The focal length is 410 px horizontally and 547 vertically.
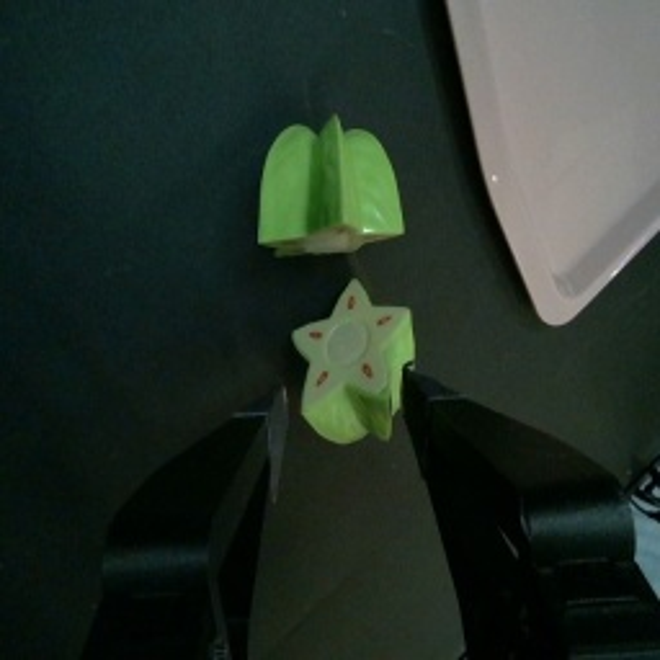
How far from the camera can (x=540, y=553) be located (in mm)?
71

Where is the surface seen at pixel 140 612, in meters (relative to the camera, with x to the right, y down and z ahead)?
(-0.033, 0.036, 0.069)

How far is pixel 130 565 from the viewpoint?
69 millimetres

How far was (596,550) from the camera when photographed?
0.234 feet

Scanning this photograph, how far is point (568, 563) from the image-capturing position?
7.1 cm

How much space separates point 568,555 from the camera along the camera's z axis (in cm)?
7.1

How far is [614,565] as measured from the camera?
0.071 m

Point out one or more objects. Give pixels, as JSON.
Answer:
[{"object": "plate", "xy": [560, 130]}, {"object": "starfruit", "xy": [344, 367]}]

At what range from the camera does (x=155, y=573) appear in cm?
6.9

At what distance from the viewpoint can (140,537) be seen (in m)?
0.070
